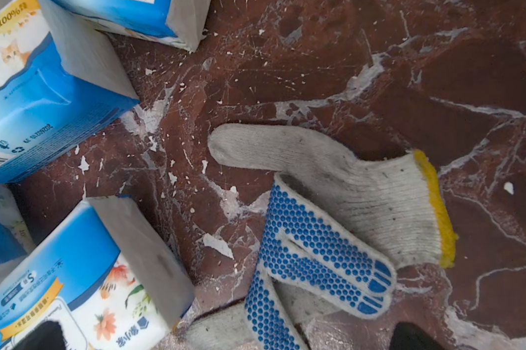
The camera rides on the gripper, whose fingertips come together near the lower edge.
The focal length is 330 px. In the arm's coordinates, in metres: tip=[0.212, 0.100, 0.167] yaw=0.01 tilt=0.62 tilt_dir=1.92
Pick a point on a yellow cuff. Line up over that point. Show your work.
Yellow cuff: pixel (439, 208)
Spot straight below the gripper: (272, 248)
Error right in the image ≈ 0.108 m
Error up in the image ≈ 0.028 m
Image right, in the arm's axes = (cos(yaw), sin(yaw)) = (cos(0.01), sin(0.01)) = (1.000, 0.010)
Image up, in the arm's axes = (-sin(yaw), cos(yaw)) = (-0.010, 1.000)
Move = error right · image right + error up · image up = 0.108 · (1.000, 0.010) + 0.028 · (-0.010, 1.000) = (0.108, 0.029) m
Target = tip + move = (0.212, 0.100) + (0.108, 0.029) = (0.320, 0.129) m
Distance to move = √(0.108² + 0.029²) = 0.112 m
Already lined up (within 0.02 m)? 0.112 ≥ 0.02, so no
